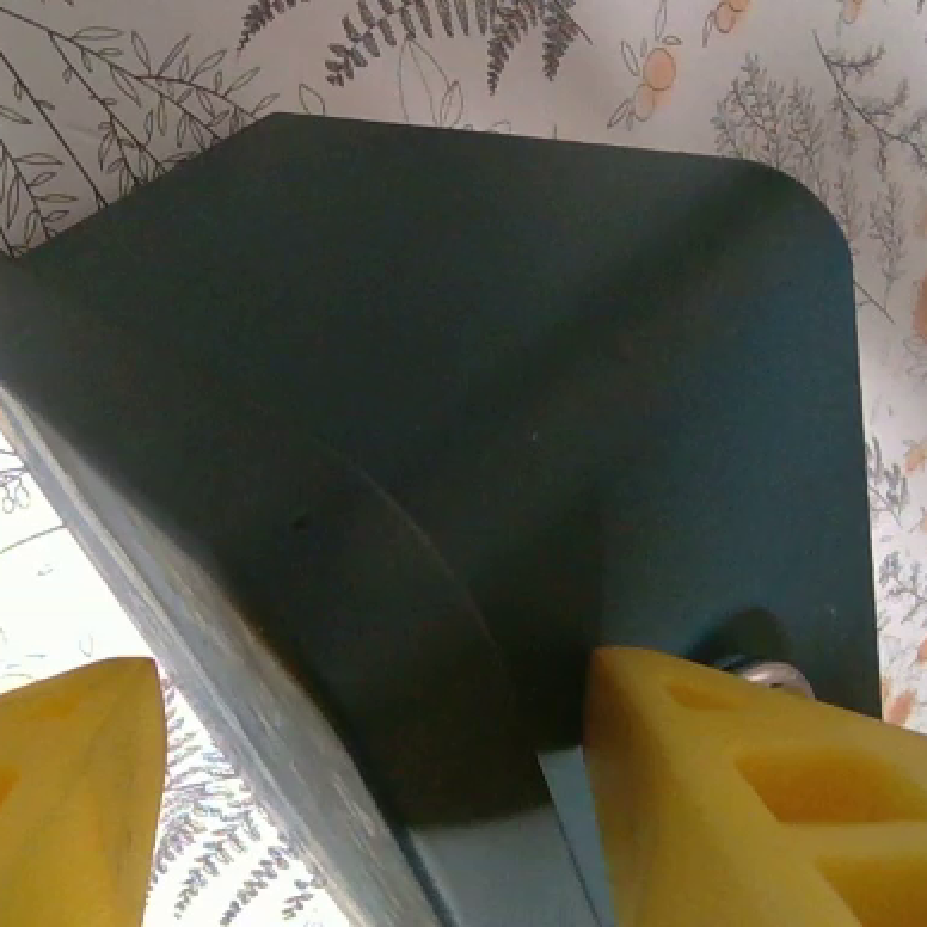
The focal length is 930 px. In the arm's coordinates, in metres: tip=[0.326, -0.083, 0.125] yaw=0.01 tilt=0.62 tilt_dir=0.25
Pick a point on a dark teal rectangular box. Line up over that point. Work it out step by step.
Dark teal rectangular box: at (490, 402)
Spot straight below the gripper: (372, 695)
Offset right in the picture: about 0.009 m
Offset up in the picture: about 0.032 m
Picture right, in the arm's axes = (cos(yaw), sin(yaw)) = (cos(0.01), sin(0.01)) = (1.000, 0.010)
Picture up, in the arm's axes = (-sin(yaw), cos(yaw)) = (-0.010, 1.000)
Move = offset right * picture right + offset up * picture up = 0.009 * (1.000, 0.010) + 0.032 * (-0.010, 1.000) = (0.009, 0.032) m
Goal = tip + move = (0.326, -0.083) + (0.009, 0.032) = (0.335, -0.051) m
Distance to move = sqrt(0.009^2 + 0.032^2) = 0.033 m
Lined up to begin with (within 0.02 m)? 0.033 >= 0.02, so no
